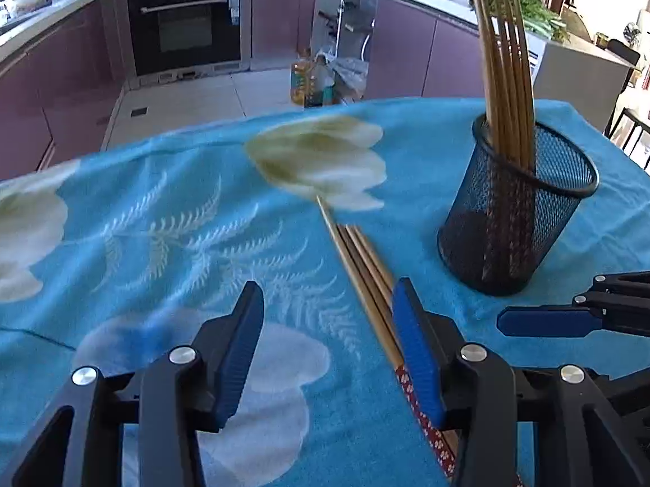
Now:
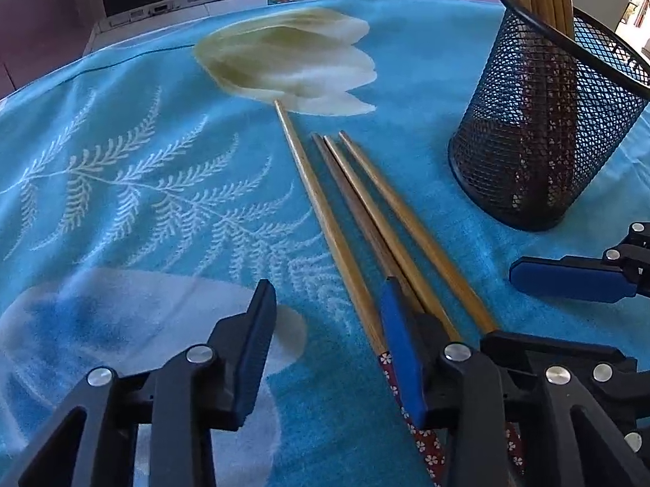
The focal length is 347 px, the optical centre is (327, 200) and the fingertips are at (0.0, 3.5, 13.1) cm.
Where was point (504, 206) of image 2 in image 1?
[476, 277]
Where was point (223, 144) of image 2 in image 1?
[272, 226]
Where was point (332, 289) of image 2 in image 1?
[349, 331]
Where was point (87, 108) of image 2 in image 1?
[161, 185]
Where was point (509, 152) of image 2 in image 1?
[481, 237]
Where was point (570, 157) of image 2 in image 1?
[522, 242]
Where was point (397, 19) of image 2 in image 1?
[405, 127]
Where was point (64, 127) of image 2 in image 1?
[141, 197]
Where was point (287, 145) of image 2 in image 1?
[323, 228]
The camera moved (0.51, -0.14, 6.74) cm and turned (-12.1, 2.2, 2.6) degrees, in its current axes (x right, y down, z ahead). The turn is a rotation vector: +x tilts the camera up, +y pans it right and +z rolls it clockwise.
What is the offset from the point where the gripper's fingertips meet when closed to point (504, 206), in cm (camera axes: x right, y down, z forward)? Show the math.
Match in image 1: (476, 277)
Lens distortion: large, but it mostly cancels out here
Corrected for the turn = (476, 277) rotated by (12.1, -2.2, -2.6) degrees = (459, 196)
Shift in x = 459 - 504 = -45 px
Pixels from centre = 459 - 327 = 132 px
Depth = (focal length · move right - pixels from centre · move ahead) / shift = (347 · 0.51 - 132 · 6.74) / (-45) = (176.97 - 889.68) / (-45) = -712.71 / (-45) = 15.8 cm
Right of the camera ≈ 8.9 cm
Down from the camera ≈ 0.3 cm
Offset = (right, down, depth) - fingertips = (8.9, 0.3, 15.8) - (0.0, 3.5, 13.1) = (8.9, -3.2, 2.7) cm
Is that point where the fingertips would close? no
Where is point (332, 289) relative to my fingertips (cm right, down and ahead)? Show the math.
Match in image 1: (349, 331)
Lens distortion: too large to triangulate
Depth by eye ≈ 13.1 cm
Right of the camera = (x - centre x) · depth / focal length = (332 - 327) · 13.1 / 347 = 0.2 cm
Down from the camera = (y - centre y) · depth / focal length = (289 - 200) · 13.1 / 347 = 3.4 cm
Offset = (right, down, depth) - fingertips = (0.2, 3.4, 13.1) - (0.0, 3.5, 13.1) = (0.2, -0.1, 0.0) cm
Is that point where the fingertips would close? yes
